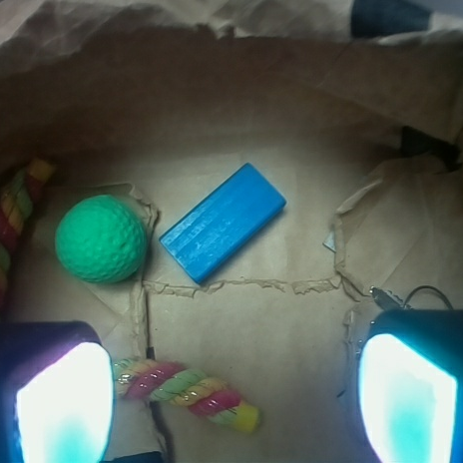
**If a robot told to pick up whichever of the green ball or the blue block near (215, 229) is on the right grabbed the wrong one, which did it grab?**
the green ball

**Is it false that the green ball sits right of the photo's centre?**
yes

